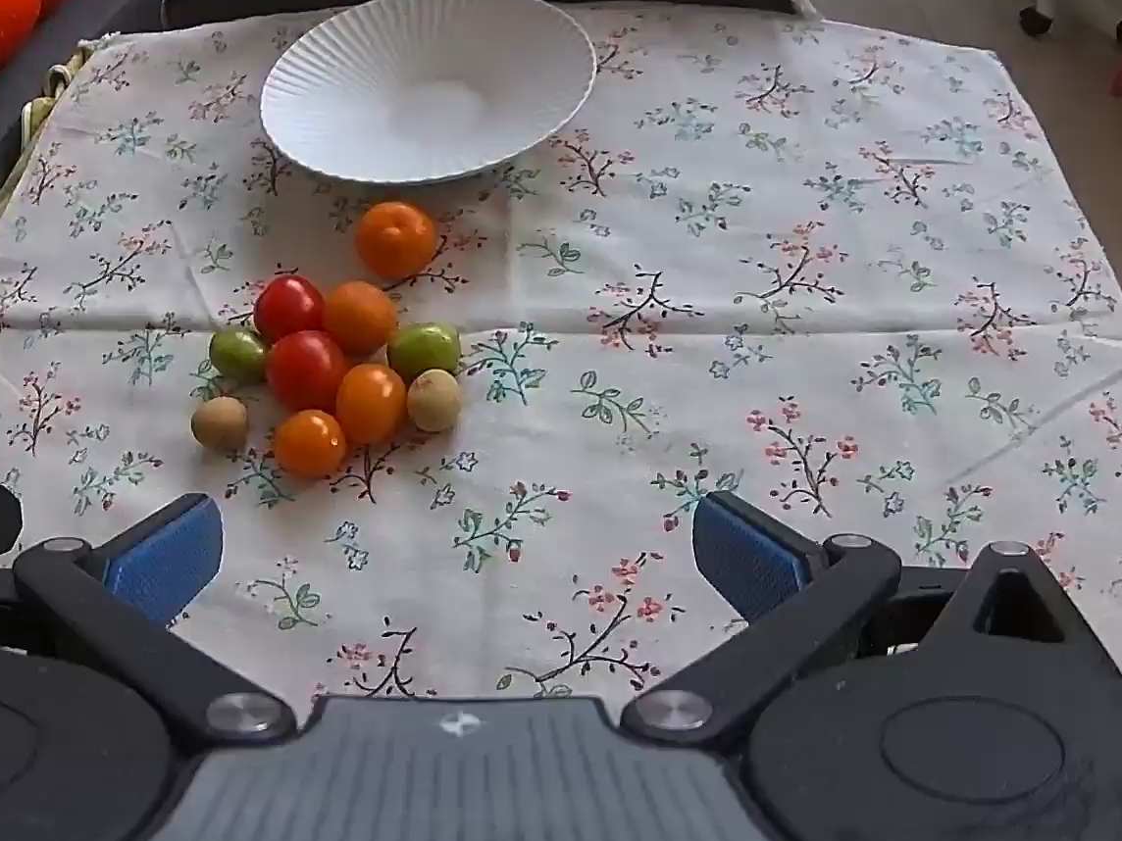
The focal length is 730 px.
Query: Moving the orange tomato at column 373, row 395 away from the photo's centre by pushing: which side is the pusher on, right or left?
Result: Right
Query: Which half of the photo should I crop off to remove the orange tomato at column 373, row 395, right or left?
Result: Left
